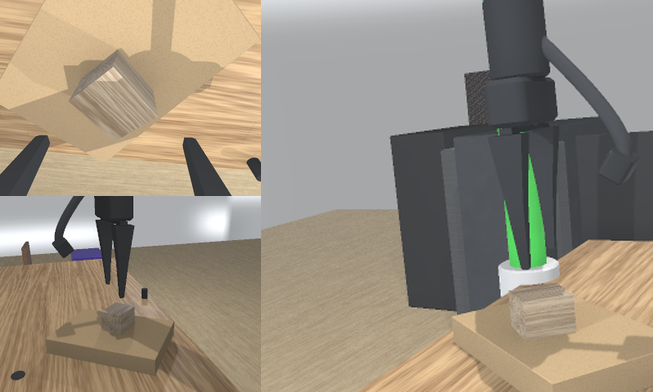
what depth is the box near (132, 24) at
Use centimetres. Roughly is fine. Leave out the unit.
14
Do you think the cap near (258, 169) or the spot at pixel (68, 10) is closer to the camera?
spot at pixel (68, 10)
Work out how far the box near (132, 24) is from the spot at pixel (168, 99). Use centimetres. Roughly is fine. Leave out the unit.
8
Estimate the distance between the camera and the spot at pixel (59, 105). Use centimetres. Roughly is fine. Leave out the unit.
18
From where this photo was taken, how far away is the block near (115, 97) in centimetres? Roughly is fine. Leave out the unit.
13
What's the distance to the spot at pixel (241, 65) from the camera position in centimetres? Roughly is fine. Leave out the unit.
19
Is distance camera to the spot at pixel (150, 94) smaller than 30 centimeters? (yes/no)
Yes.
